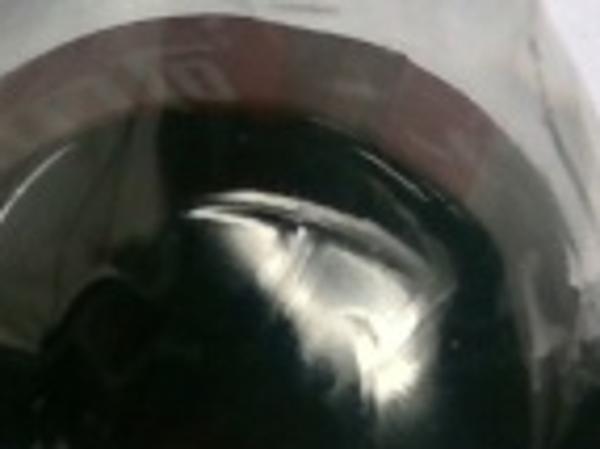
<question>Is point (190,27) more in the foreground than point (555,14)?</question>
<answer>yes</answer>
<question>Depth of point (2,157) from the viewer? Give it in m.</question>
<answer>0.068 metres</answer>
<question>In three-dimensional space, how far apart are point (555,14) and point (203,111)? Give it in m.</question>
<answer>0.261 metres</answer>
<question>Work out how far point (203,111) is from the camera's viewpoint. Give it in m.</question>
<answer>0.066 metres</answer>
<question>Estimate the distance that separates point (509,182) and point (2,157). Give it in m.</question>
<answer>0.039 metres</answer>
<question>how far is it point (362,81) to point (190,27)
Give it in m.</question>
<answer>0.013 metres</answer>
